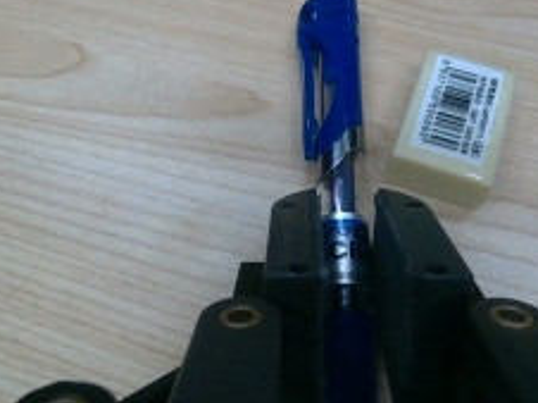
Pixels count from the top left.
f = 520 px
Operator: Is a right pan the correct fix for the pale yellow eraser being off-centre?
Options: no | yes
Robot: yes
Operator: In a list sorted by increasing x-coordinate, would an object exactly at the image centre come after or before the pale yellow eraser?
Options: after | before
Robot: before
